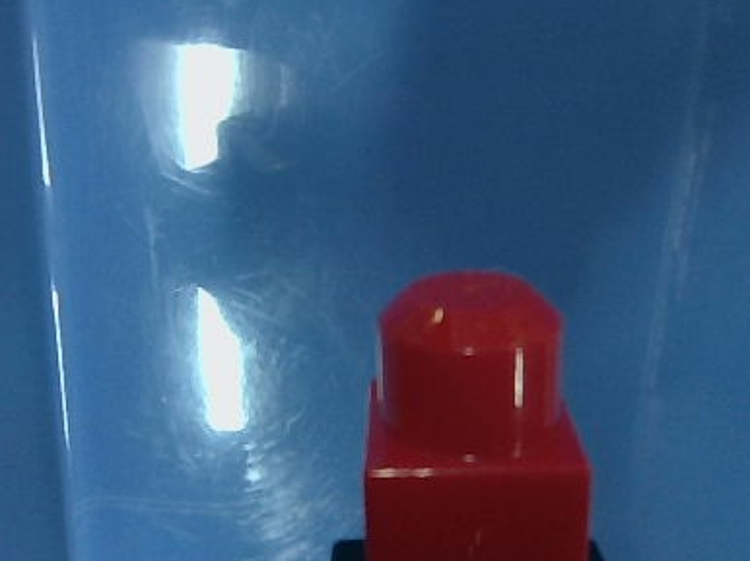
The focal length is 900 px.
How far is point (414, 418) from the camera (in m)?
0.14
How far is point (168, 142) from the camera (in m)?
0.19
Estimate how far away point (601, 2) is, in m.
0.18
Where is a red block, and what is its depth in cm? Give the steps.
Position in the image: (477, 480)
Endpoints: (366, 491), (589, 491)
Span in the image = 589 - 366 = 223 px
True span ≈ 3.3 cm
Distance = focal length × true span / span in the image = 900 × 3.3 / 223 = 13.3 cm
